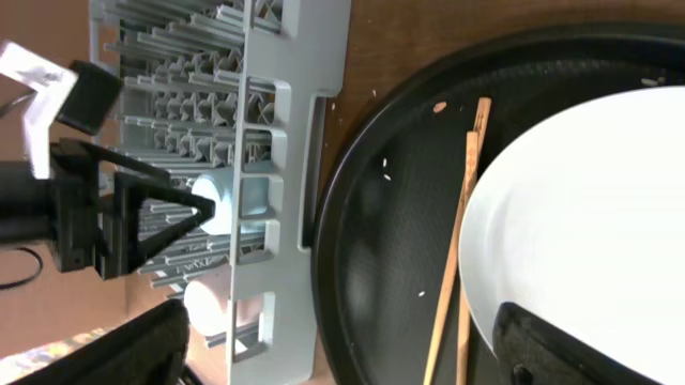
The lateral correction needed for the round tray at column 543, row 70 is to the right.
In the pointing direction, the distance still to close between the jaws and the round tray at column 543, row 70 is 153 mm.
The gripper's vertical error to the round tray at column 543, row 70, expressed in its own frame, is 51 mm up.
